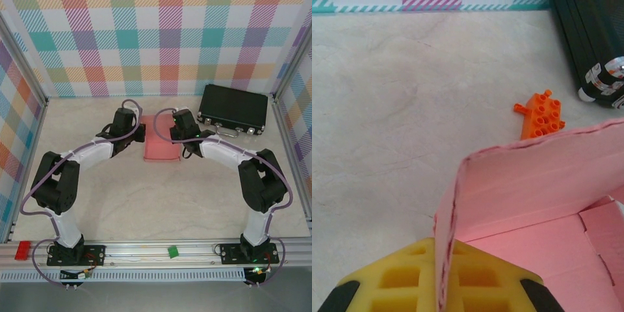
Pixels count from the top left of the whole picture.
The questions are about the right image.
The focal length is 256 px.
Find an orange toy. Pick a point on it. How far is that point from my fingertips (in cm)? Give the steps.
Where the fingertips would meet: at (438, 253), depth ≈ 9.3 cm
Orange toy: at (542, 117), depth ≈ 26.6 cm
Forward = object depth − fingertip depth = 26.6 − 9.3 = 17.3 cm
Right of the fingertips ≈ 11.0 cm
Down from the fingertips ≈ -7.7 cm
Total distance = √(forward² + right² + down²) = √(17.3² + 11.0² + (-7.7)²) = 21.9 cm
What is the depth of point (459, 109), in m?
0.271
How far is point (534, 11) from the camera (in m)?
0.379
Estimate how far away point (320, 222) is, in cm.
19.8
